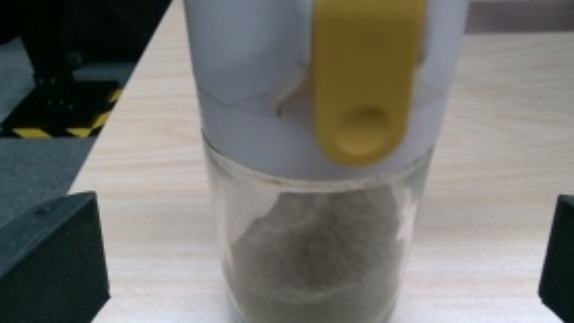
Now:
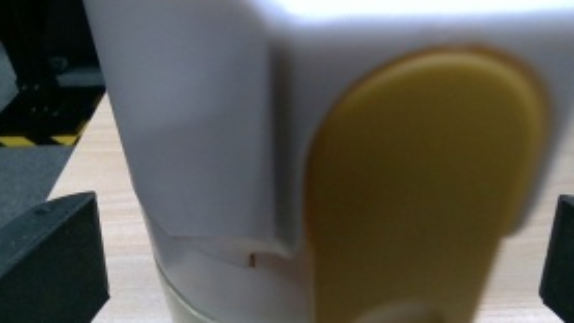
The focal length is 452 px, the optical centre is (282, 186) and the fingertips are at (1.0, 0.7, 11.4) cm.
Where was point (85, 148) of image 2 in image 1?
[120, 115]
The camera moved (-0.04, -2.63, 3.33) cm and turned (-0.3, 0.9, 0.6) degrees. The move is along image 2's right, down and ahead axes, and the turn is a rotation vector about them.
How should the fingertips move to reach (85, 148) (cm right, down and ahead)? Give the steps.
Same point in image 1: (120, 115)
Lens distortion: small
With the camera's turn undone = (120, 115) rotated by (0.3, -0.9, -0.6) degrees = (111, 114)
Shift in y = 114 - 148 = -34 px
Pixels from centre = 114 - 186 = -72 px
Depth = (focal length * move down - pixels from centre * move ahead) / shift = (452 * (-2.63) - (-72) * 3.33) / (-34) = (-1188.76 - (-239.76)) / (-34) = -949 / (-34) = 27.9 cm
Right of the camera = (x - centre x) * depth / focal length = (85 - 282) * 27.9 / 452 = -12.2 cm
Down from the camera = (y - centre y) * depth / focal length = (148 - 186) * 27.9 / 452 = -2.3 cm
From the fingertips = (right, down, depth) - fingertips = (-12.2, -2.3, 27.9) - (1.0, 0.7, 11.4) = (-13.2, -3.0, 16.5) cm
Between the fingers? no
